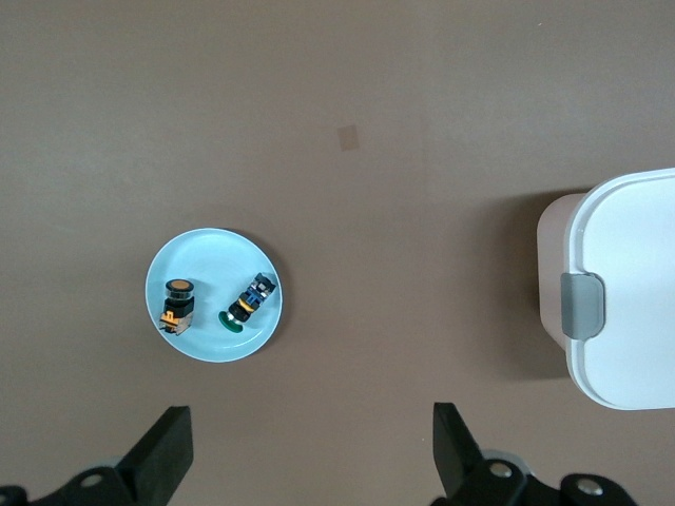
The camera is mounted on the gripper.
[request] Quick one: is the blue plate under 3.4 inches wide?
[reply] Nope
